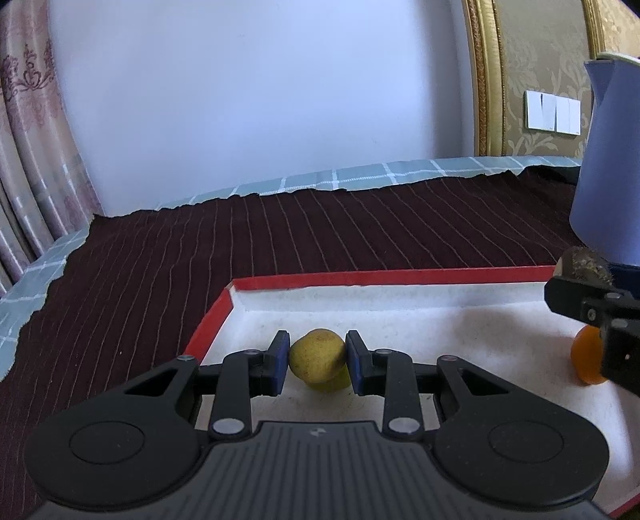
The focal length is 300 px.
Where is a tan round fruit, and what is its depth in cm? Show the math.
Pixel: (316, 358)
Edges: (303, 336), (333, 378)
Apparent size = √((333 - 303)² + (378 - 336)²) = 52 px
Physical size ≈ 2.4 cm
Depth = focal length × physical size / apparent size = 300 × 2.4 / 52 = 13.8 cm
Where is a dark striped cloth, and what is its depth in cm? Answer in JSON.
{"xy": [130, 299], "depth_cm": 29.8}
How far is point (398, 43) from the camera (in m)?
0.532
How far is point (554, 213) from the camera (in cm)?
30.1
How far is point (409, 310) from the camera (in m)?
0.221
